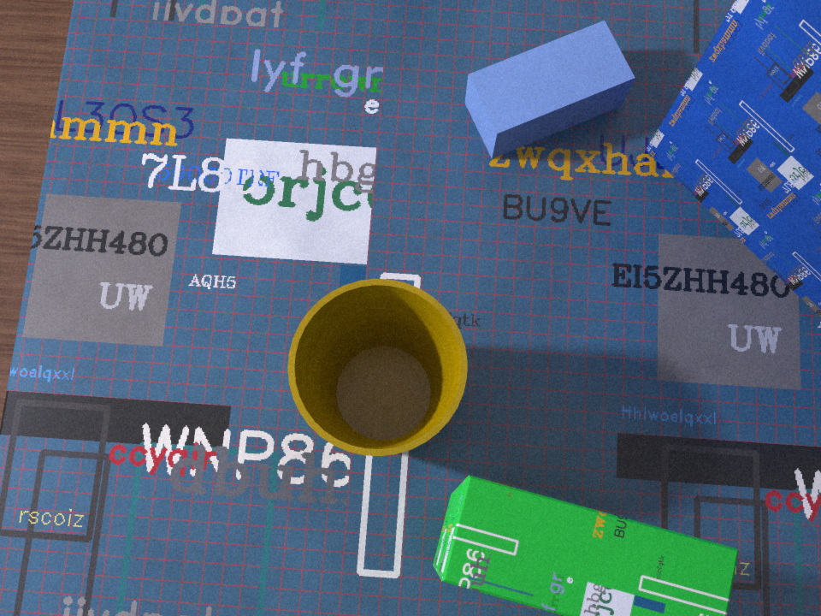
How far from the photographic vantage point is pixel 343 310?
0.44 metres

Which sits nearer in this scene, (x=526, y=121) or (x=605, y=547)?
(x=605, y=547)

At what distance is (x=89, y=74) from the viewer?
21.39 inches

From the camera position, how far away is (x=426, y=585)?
0.48 m

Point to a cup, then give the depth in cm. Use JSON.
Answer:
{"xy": [377, 367], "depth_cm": 49.8}

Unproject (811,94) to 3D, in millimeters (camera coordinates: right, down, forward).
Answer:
(165, -88, 385)

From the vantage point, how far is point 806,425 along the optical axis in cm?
49.4

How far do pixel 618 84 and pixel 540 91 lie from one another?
0.04m

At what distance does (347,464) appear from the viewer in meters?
0.49

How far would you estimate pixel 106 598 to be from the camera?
0.47m

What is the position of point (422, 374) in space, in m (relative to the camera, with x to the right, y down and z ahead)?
(0.006, 0.035, 0.497)

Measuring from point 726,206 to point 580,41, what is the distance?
0.391ft

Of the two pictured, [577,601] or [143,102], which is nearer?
[577,601]

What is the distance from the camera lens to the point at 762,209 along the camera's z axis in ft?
1.56

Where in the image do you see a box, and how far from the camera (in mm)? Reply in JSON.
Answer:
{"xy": [577, 557], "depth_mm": 320}

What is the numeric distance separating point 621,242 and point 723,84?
11.5 centimetres

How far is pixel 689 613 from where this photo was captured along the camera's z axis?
1.035ft

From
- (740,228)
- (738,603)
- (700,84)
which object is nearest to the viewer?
(700,84)

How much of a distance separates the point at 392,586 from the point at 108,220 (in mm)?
252
